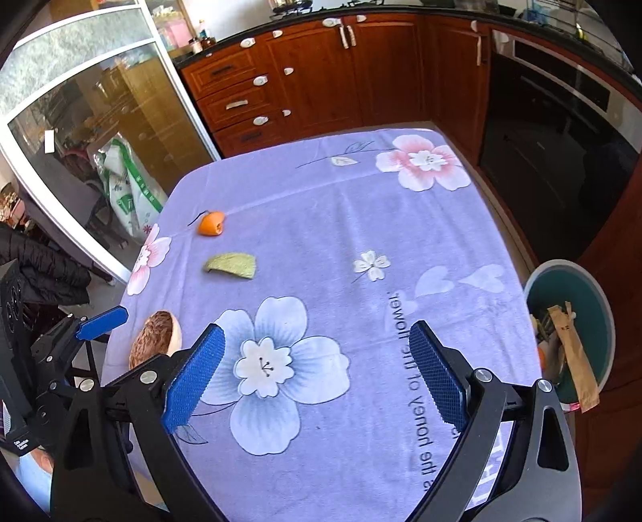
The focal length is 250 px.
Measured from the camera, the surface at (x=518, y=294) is 20 centimeters away.
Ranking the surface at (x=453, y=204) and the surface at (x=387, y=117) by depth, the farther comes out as the surface at (x=387, y=117).
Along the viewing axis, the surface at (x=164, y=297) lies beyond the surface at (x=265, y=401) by 10 centimeters.
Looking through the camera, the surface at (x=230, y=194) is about 41 centimeters away.
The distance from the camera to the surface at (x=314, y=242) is 30 centimeters.
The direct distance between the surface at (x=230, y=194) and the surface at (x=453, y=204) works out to 36 centimeters.
